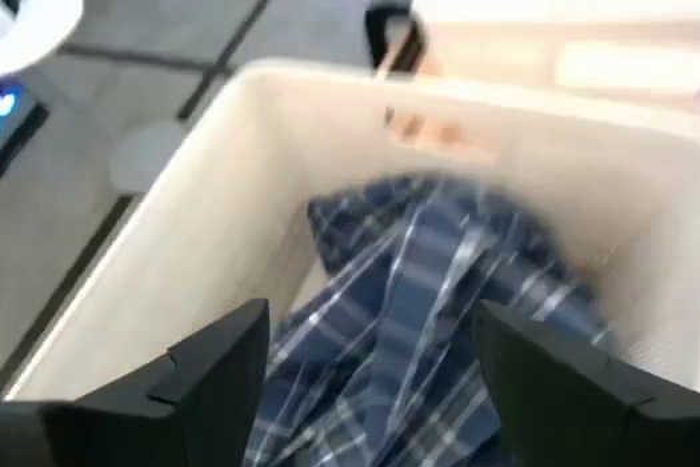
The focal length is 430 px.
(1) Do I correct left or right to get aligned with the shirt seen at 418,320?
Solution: Right, I think.
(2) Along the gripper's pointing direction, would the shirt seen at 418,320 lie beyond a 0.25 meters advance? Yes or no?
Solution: no
